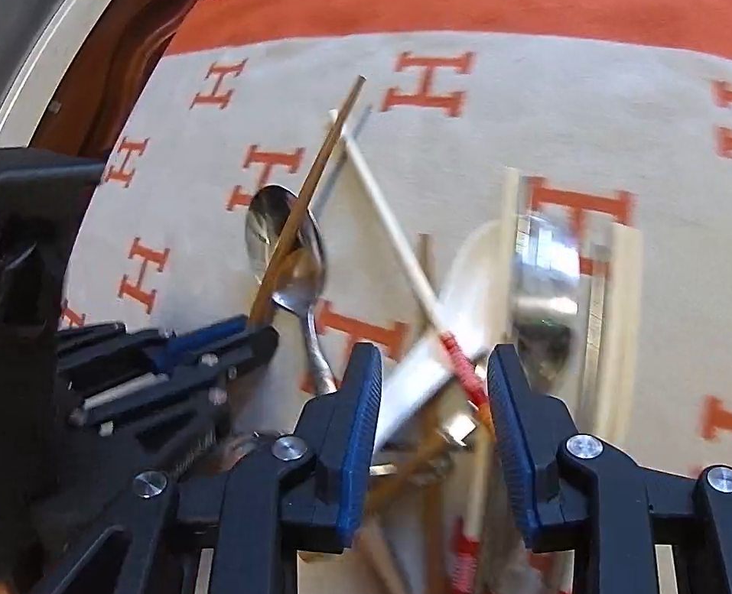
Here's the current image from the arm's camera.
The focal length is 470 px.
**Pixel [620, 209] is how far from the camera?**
0.166 m

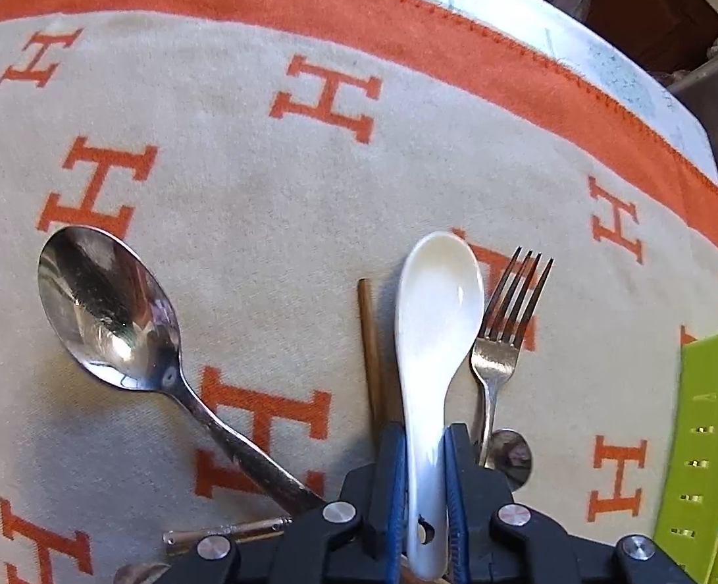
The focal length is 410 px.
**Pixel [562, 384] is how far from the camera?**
0.163 m

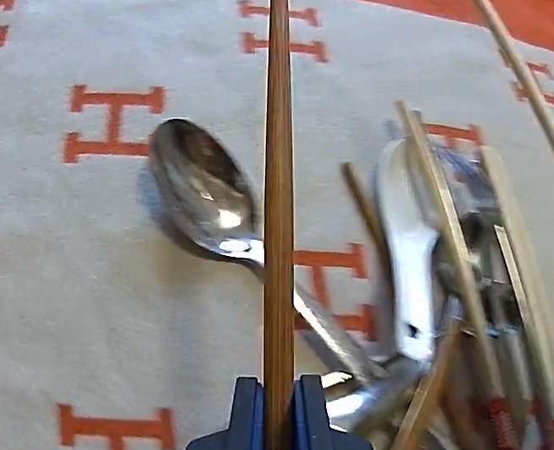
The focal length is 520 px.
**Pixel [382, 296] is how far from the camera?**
0.226 m

